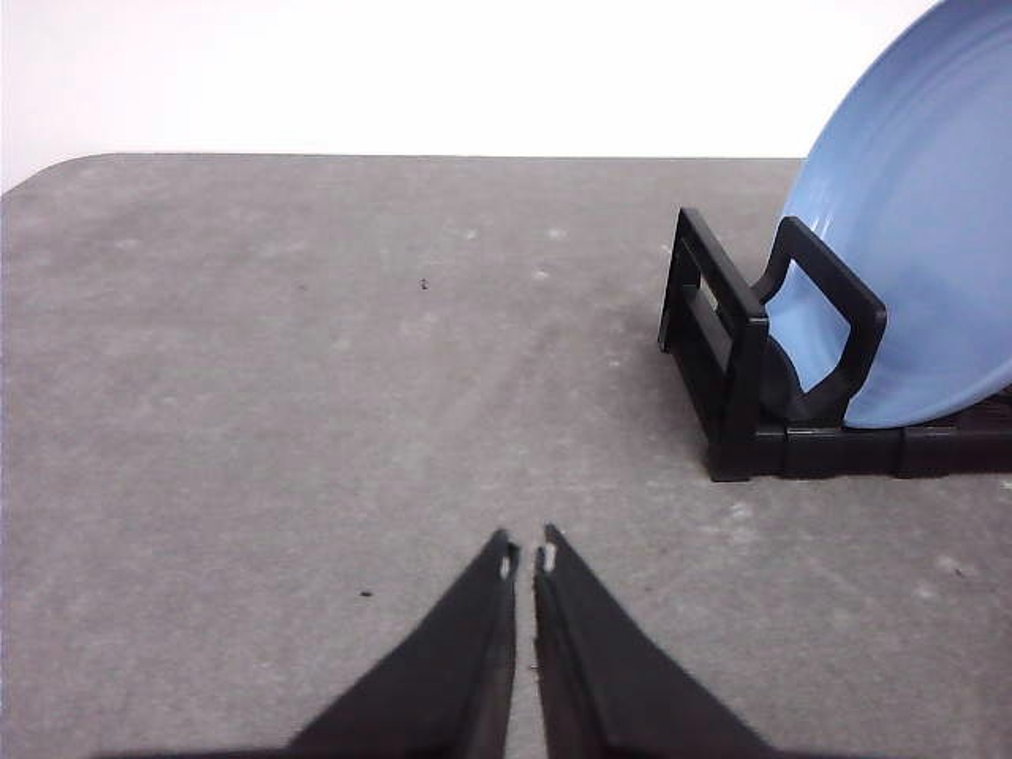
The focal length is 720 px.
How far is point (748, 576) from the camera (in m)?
0.267
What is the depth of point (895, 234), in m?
0.353
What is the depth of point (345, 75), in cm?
65.5
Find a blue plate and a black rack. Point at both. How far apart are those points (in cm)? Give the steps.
Blue plate: at (905, 181), depth ≈ 35.6 cm
Black rack: at (764, 426), depth ≈ 31.0 cm
Offset in the image plane ≈ 14.5 cm
Depth offset = 35.6 - 31.0 = 4.6 cm
Total distance = √(offset in the image plane² + depth offset²) = √(14.5² + 4.6²) = 15.2 cm
